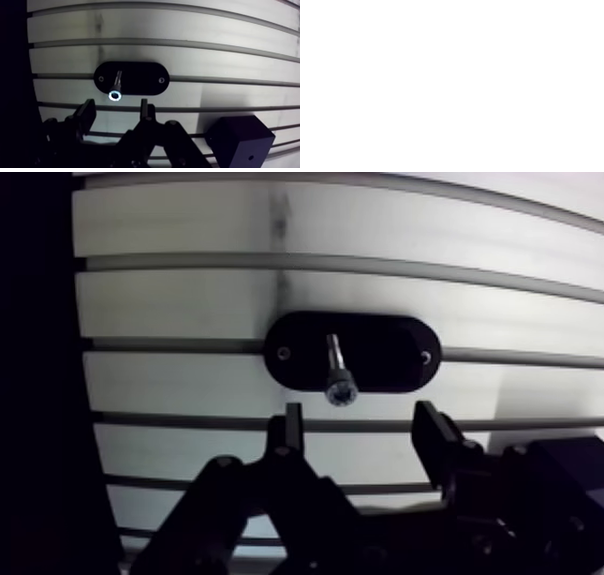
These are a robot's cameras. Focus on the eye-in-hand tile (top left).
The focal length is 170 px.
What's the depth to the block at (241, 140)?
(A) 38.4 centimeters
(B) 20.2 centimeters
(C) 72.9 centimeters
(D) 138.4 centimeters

B

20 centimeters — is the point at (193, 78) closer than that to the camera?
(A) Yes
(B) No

B

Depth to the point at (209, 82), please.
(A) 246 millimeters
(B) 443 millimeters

A

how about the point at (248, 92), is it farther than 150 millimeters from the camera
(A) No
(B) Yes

B

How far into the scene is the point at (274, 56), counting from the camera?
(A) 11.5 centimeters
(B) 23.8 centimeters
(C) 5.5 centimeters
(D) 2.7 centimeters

B

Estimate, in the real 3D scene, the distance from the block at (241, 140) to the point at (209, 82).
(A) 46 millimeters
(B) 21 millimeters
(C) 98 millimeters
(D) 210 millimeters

C

